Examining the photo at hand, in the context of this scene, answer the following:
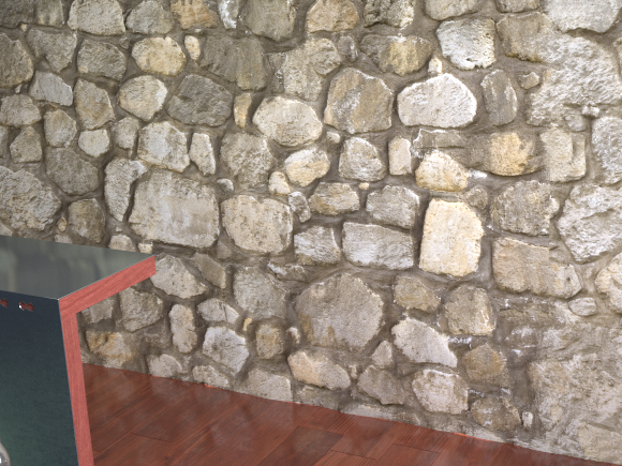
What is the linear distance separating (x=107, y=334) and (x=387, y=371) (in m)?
1.00

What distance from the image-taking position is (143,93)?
9.36 feet

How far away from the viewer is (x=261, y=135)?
2687 millimetres

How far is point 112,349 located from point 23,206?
56 cm

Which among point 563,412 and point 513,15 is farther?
point 563,412

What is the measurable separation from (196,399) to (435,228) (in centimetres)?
97

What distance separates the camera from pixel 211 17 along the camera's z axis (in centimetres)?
267

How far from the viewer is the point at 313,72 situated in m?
2.55

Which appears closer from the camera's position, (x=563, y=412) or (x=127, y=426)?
(x=563, y=412)

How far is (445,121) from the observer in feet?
7.92

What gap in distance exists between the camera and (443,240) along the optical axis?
2.50 m

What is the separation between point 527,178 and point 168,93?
110cm

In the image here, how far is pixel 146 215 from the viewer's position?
2.98m

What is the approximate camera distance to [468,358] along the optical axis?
2564mm

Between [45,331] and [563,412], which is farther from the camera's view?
[563,412]

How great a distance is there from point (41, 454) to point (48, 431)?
0.06 metres

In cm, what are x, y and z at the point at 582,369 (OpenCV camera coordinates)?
(70, 35, 241)

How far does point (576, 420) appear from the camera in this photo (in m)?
2.45

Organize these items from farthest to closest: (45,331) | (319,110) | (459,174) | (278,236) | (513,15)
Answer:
(278,236) → (319,110) → (459,174) → (513,15) → (45,331)

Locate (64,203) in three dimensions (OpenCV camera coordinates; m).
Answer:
(-0.79, -0.10, 3.14)

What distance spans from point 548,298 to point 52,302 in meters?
1.27

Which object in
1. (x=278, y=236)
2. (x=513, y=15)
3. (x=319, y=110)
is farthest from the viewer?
(x=278, y=236)

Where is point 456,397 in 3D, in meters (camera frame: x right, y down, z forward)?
(0.40, 0.46, 2.61)
